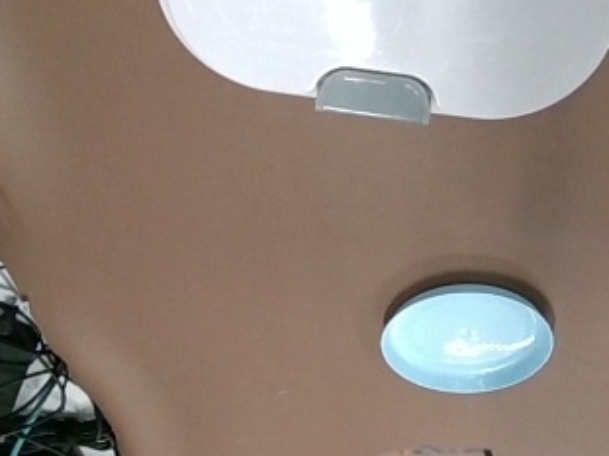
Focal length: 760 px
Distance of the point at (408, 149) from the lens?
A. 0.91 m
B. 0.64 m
B
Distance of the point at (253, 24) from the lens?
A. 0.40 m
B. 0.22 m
A
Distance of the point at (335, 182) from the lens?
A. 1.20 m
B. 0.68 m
B
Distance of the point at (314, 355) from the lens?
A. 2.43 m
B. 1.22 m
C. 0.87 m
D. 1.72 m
C
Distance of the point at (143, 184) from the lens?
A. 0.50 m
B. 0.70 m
B
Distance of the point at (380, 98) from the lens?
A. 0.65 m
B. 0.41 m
B
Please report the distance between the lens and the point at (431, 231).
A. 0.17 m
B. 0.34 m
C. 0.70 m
C
